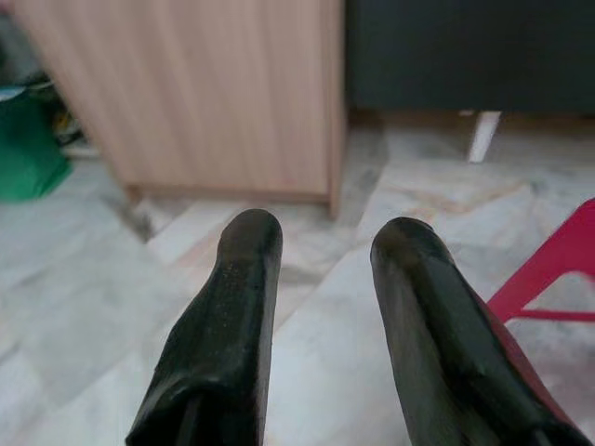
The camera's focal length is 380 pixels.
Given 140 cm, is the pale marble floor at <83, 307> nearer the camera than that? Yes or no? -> Yes.
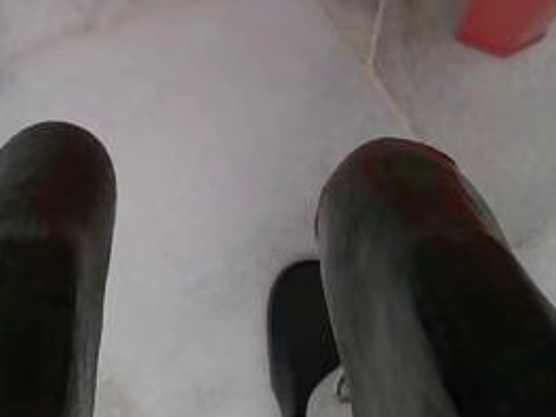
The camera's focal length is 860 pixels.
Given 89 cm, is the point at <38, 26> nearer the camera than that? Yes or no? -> Yes.
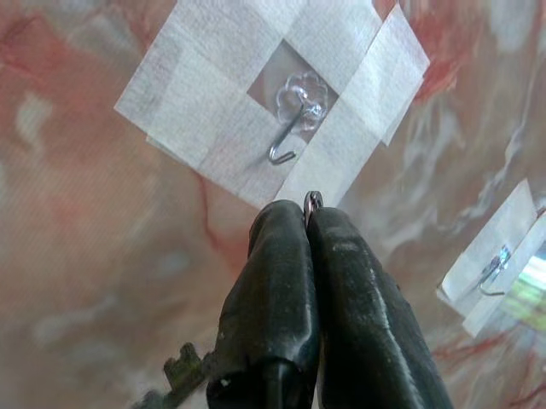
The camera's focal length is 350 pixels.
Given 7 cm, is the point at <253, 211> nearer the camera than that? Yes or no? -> No.
